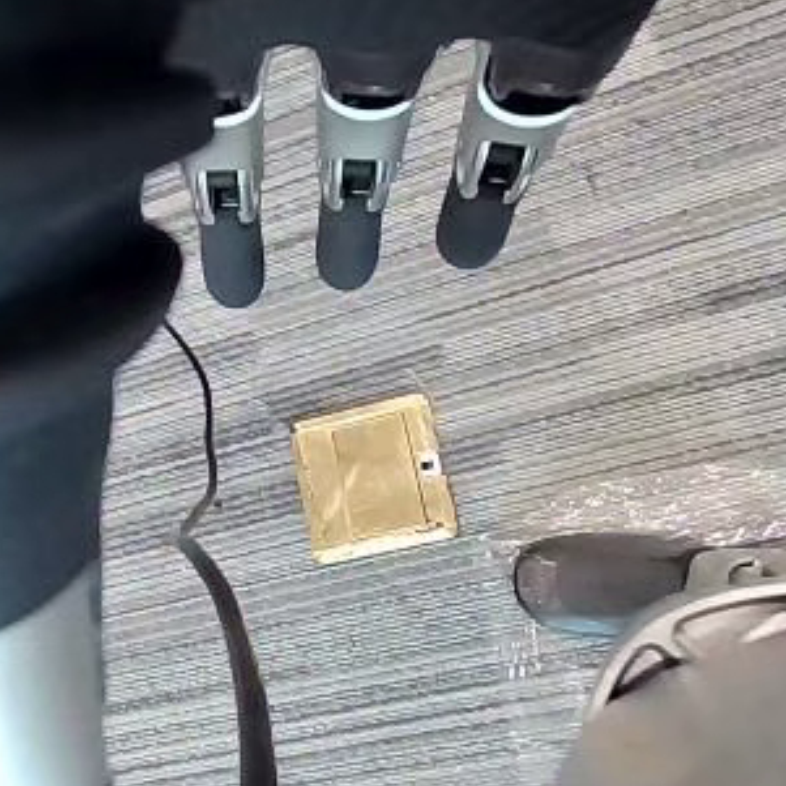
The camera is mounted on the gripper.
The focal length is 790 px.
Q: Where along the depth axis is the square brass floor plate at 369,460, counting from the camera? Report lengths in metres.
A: 0.581 metres.
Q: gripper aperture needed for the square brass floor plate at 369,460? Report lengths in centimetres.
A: Looks like 10.7 centimetres.
